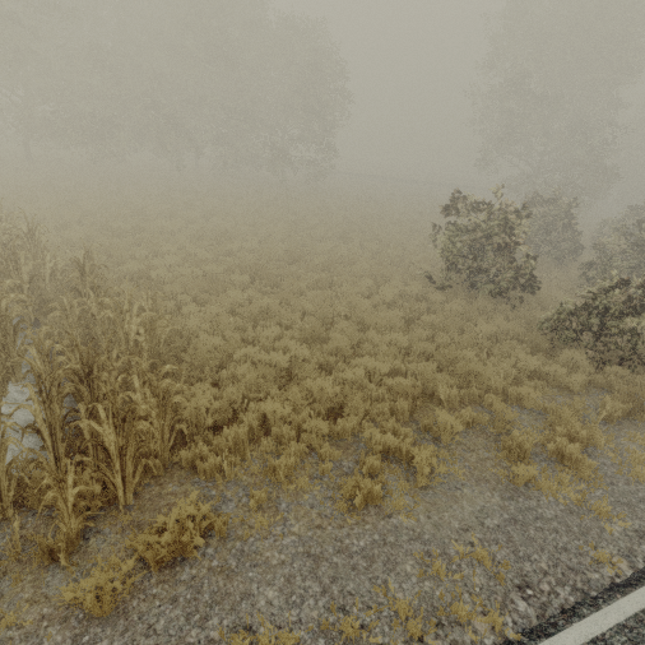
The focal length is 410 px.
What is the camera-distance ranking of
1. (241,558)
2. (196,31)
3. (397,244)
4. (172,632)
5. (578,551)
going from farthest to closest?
(196,31), (397,244), (578,551), (241,558), (172,632)

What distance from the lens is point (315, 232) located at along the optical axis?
1943cm

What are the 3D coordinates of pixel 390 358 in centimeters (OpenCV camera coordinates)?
(154, 81, 924)

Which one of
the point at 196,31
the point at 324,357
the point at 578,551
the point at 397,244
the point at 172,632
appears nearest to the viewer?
the point at 172,632

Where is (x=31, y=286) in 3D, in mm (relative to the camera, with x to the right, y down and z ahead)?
(-6767, -855, 9472)

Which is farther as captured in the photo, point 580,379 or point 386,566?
point 580,379

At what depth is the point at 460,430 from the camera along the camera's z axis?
6797 millimetres

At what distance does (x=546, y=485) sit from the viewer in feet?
21.1

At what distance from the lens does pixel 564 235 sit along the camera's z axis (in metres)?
19.6

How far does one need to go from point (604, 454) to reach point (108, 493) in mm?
8100

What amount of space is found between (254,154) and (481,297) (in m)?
25.3

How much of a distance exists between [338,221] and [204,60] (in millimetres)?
13550

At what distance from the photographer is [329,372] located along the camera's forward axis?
29.6ft

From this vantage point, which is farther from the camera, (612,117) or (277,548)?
(612,117)

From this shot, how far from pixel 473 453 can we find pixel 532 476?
970 millimetres

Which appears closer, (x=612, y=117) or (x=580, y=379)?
(x=580, y=379)

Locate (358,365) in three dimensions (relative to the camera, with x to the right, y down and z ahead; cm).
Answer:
(79, 92, 891)

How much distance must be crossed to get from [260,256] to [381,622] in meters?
12.0

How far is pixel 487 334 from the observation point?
1126 centimetres

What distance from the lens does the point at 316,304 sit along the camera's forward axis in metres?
11.2

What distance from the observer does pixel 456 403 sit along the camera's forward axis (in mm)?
8382

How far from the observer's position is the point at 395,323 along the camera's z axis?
36.9 feet
